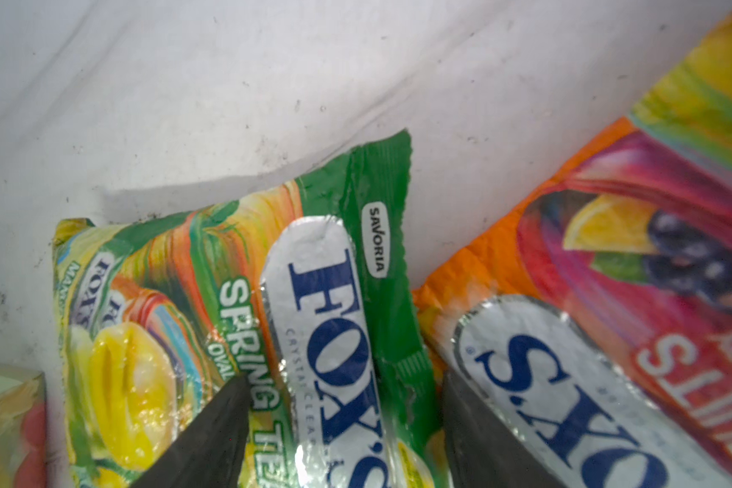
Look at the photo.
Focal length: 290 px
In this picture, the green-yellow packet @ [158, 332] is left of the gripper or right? left
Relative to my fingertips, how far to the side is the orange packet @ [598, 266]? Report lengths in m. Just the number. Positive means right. 0.065
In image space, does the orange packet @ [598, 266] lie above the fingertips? yes
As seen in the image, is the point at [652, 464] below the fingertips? yes
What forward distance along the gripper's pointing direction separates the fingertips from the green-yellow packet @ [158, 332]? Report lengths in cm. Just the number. 0.5
